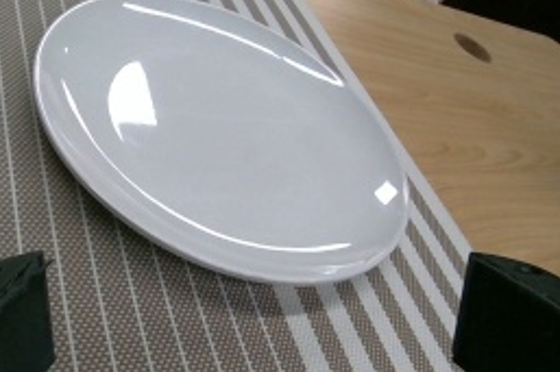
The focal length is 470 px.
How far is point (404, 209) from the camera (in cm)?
24.9
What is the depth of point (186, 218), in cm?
20.5
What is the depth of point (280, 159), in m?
0.26
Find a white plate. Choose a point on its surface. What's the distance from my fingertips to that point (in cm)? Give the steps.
Where the fingertips would meet: pixel (251, 279), depth ~ 11.4 cm
White plate: pixel (212, 133), depth ~ 25.2 cm
Forward = object depth - fingertip depth = 25.2 - 11.4 = 13.8 cm
Right of the fingertips ~ -0.9 cm
Down from the fingertips ~ -6.8 cm
Distance = sqrt(forward**2 + right**2 + down**2) = sqrt(13.8**2 + (-0.9)**2 + (-6.8)**2) = 15.4 cm
